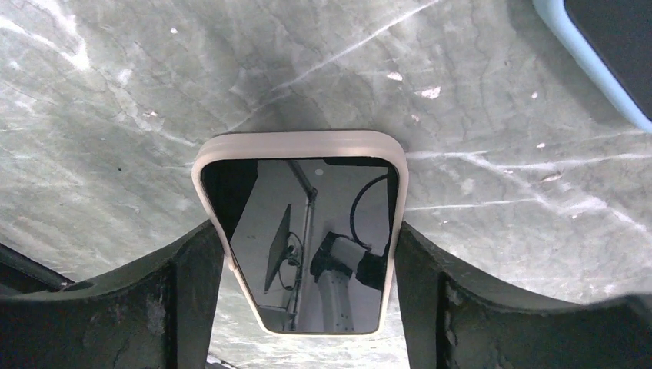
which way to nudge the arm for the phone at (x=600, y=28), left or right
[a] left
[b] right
[b] right
